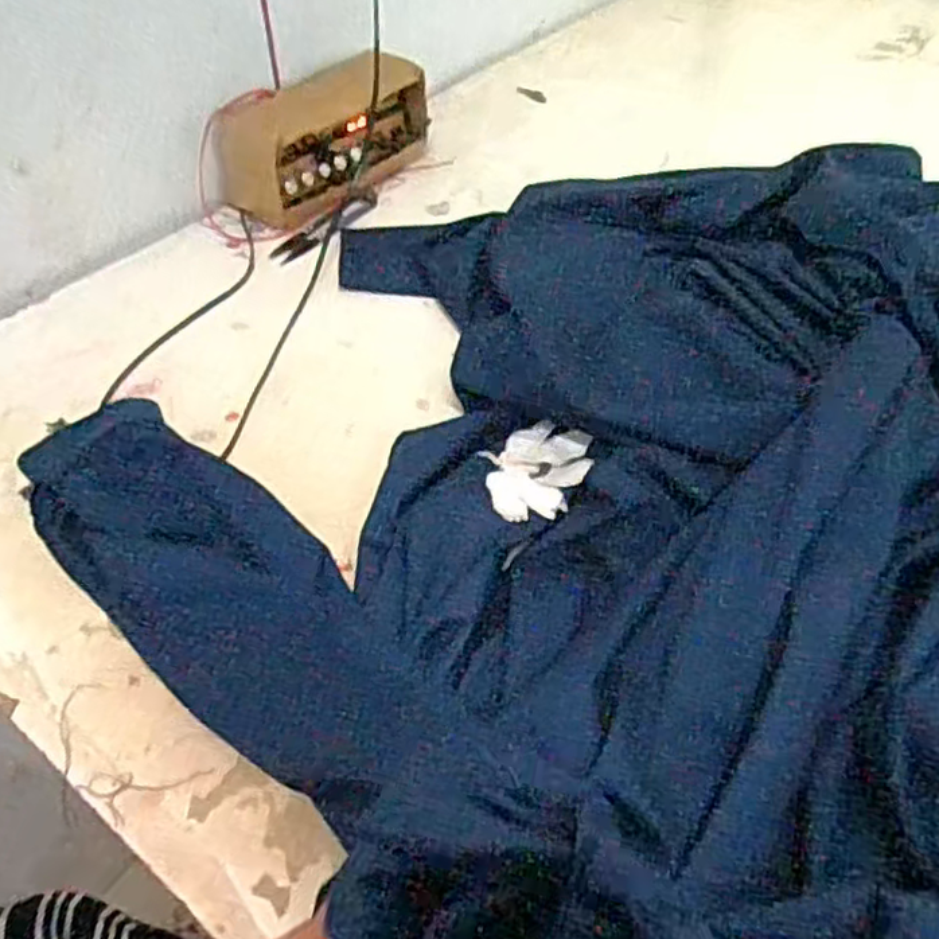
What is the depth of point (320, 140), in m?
0.705
